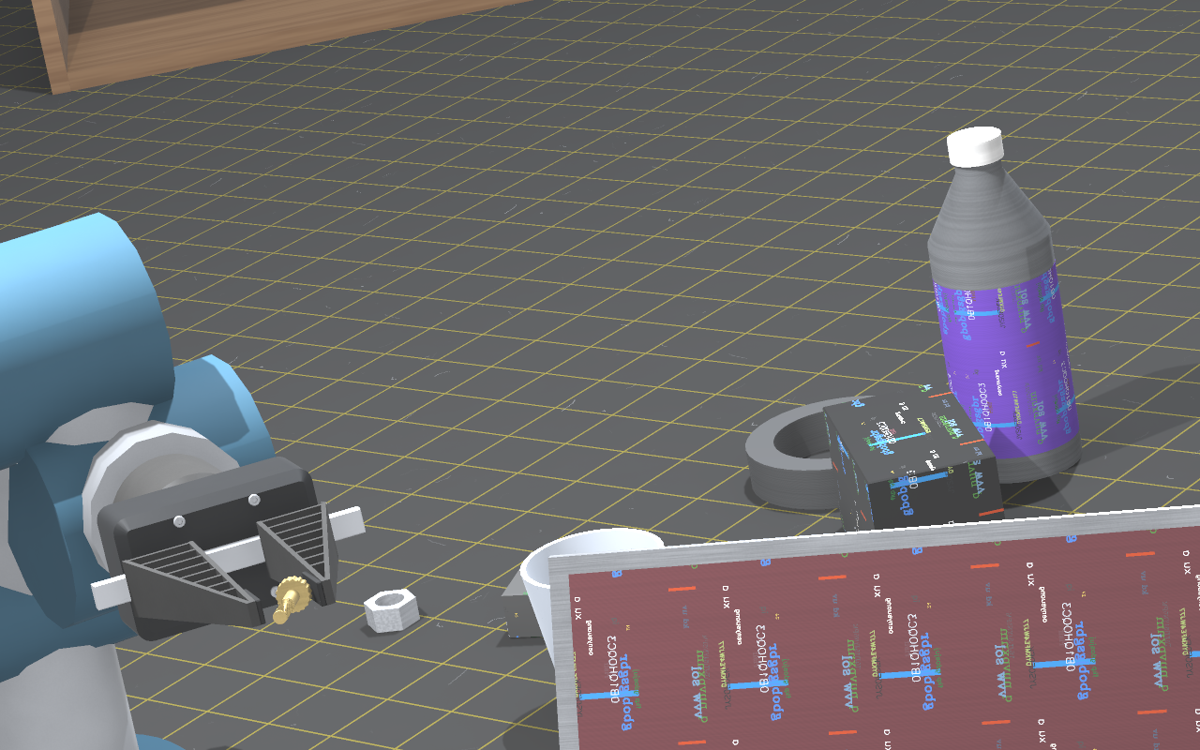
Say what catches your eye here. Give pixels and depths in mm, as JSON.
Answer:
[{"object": "bottle", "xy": [1003, 314], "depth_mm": 2420}, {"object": "box", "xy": [910, 461], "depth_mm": 2318}]

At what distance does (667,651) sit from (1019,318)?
568 mm

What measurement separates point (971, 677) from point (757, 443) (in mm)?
645

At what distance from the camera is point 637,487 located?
100.28 inches

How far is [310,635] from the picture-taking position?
2.43 metres

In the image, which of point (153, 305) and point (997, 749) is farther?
point (153, 305)

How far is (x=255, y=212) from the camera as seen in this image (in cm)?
317.5

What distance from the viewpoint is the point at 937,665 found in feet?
6.18

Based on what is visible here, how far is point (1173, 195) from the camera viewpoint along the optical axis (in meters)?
2.86

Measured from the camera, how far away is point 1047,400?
2443 mm

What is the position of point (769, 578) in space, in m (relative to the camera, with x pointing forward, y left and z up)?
(1.904, -0.073, -0.088)

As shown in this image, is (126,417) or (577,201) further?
(577,201)

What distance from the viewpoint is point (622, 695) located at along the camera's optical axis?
191.7 cm

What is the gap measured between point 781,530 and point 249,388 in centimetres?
50.1

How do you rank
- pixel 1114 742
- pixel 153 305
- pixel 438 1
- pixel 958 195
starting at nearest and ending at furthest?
1. pixel 1114 742
2. pixel 153 305
3. pixel 958 195
4. pixel 438 1

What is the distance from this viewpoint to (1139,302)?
2690mm

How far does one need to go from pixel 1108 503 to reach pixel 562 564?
56.0cm

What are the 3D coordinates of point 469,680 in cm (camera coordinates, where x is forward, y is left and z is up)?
(233.2, 6.9, -16.2)
